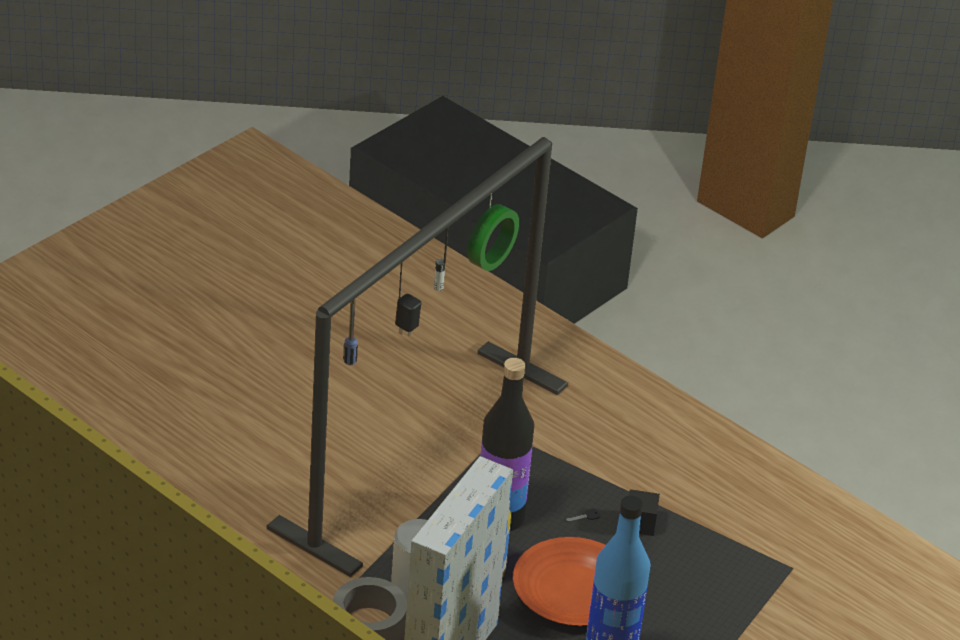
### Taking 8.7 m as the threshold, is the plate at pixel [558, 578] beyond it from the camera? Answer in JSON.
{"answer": false}

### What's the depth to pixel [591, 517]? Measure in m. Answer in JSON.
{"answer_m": 4.1}

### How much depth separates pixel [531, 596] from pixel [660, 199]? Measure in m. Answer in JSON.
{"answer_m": 2.4}

